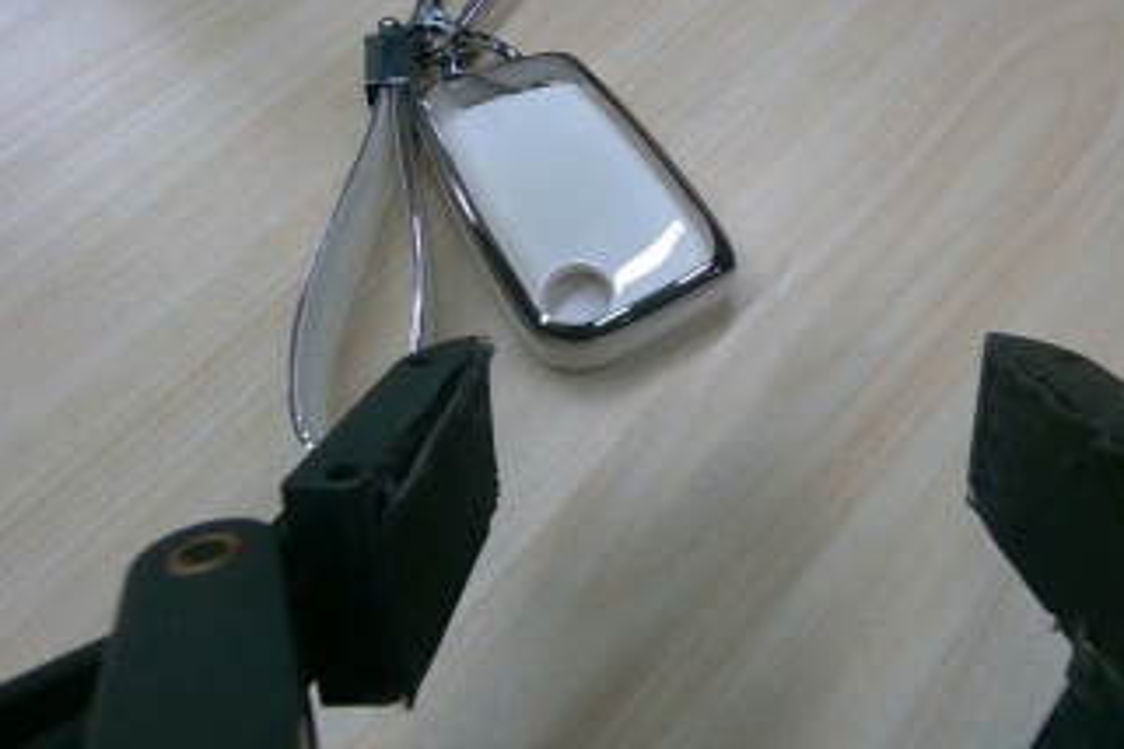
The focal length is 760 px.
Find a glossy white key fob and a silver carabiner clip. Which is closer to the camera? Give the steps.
Glossy white key fob: at (597, 232), depth ≈ 14.0 cm
Silver carabiner clip: at (435, 40), depth ≈ 16.4 cm
Depths: 14.0 < 16.4
Answer: glossy white key fob
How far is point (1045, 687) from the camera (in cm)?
12.2
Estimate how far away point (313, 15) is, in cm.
17.8
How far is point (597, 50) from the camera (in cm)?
17.5
